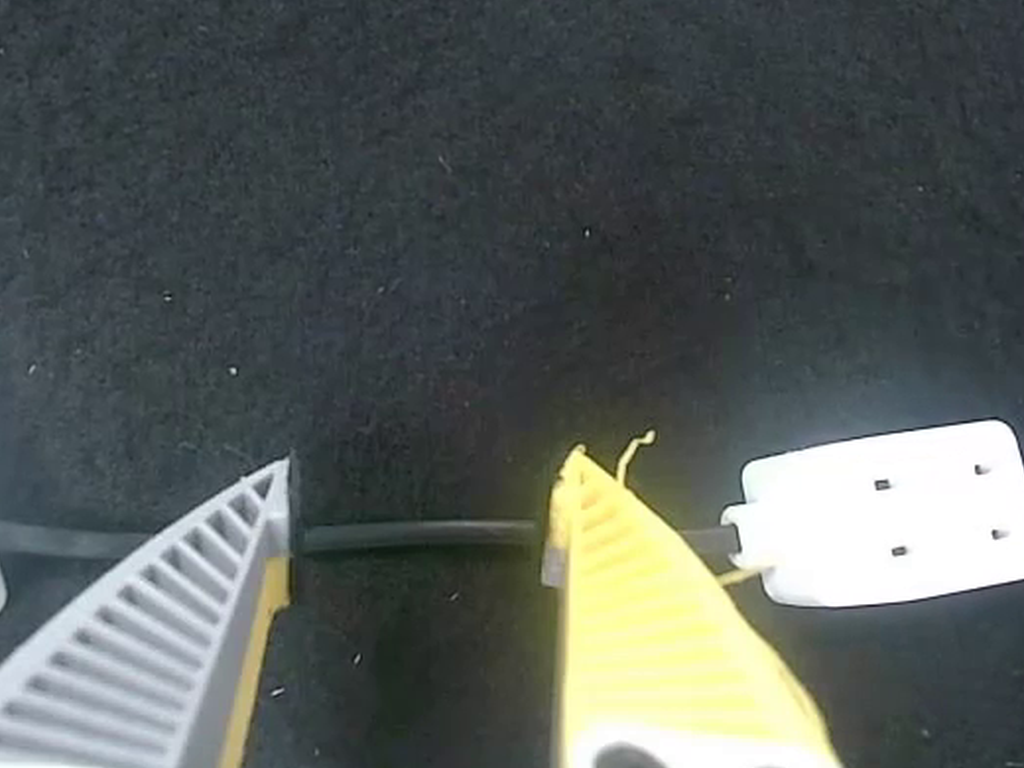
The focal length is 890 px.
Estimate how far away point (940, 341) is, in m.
0.20
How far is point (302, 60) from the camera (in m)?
0.20
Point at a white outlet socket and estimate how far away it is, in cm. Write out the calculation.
Pixel: (893, 526)
Edges: (866, 438), (892, 604)
Size in pixels = √((892 - 866)² + (604 - 438)²) = 168 px
Actual size ≈ 3.0 cm
Distance from the camera = focal length × actual size / size in pixels = 890 × 3.0 / 168 = 15.9 cm
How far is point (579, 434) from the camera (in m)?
0.18
